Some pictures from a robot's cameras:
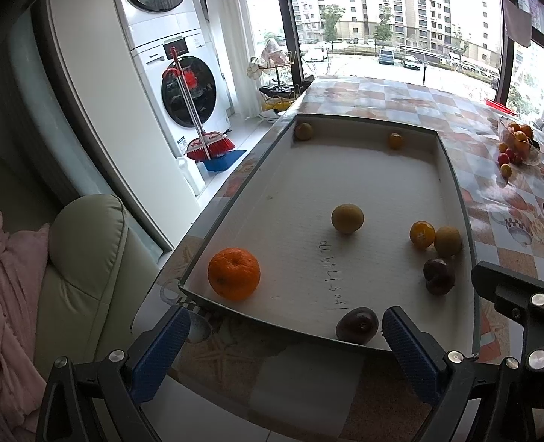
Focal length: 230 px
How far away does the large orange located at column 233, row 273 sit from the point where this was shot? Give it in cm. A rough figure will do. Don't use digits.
Fifteen centimetres.

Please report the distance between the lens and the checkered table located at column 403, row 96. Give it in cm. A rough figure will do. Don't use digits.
Forty-three centimetres.

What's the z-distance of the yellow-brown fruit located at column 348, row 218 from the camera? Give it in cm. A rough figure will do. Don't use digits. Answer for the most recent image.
Eighteen centimetres.

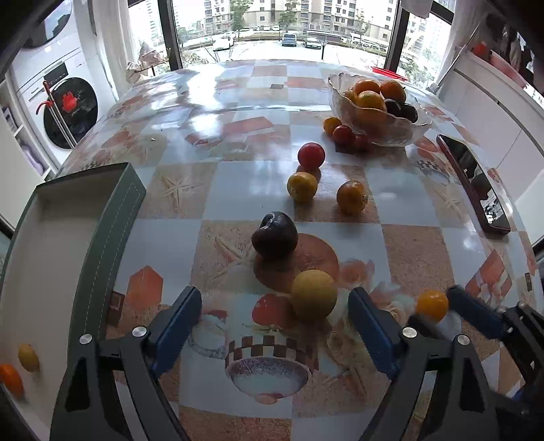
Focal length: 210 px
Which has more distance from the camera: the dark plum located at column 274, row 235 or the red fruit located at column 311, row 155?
The red fruit.

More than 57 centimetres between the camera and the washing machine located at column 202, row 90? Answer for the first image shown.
Yes.

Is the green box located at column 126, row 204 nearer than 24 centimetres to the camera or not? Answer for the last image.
Yes.

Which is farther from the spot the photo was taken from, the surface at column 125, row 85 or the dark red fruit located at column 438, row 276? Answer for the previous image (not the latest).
The surface at column 125, row 85.

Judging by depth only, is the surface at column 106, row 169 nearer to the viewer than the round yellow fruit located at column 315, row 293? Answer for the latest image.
No.

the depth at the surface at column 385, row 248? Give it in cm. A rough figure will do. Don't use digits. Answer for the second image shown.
Thirteen centimetres.

